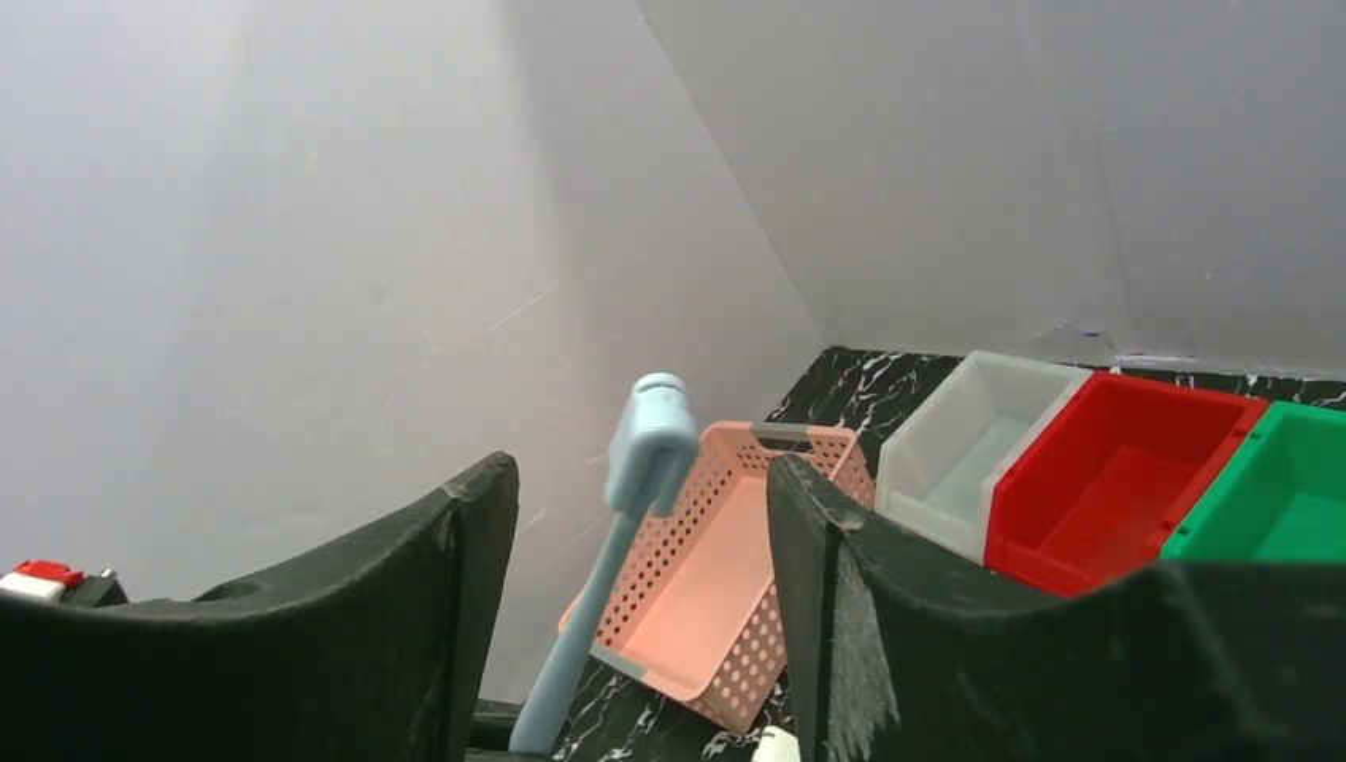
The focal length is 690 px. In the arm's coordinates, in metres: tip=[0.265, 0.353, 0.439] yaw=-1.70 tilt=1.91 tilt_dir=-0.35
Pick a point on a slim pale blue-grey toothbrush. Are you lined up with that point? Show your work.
Slim pale blue-grey toothbrush: pixel (656, 443)
Spot straight below the gripper: (638, 469)
Offset right in the picture ≈ 0.008 m
Offset up in the picture ≈ -0.005 m, after correcting for the viewing angle (in raw pixels, the point is above the landing spot)
Picture right, in the arm's axes = (cos(yaw), sin(yaw)) = (cos(-1.70), sin(-1.70)) = (-0.129, -0.992)
Picture up, in the arm's axes = (-sin(yaw), cos(yaw)) = (0.992, -0.129)
Move = offset right × picture right + offset up × picture up = 0.008 × (-0.129, -0.992) + (-0.005) × (0.992, -0.129) = (-0.006, -0.007) m
New position = tip + move = (0.265, 0.353) + (-0.006, -0.007) = (0.259, 0.346) m
Length of the move = √((-0.006)² + (-0.007)²) = 0.009 m
Lined up (within 0.02 m)? 0.009 < 0.02, so yes
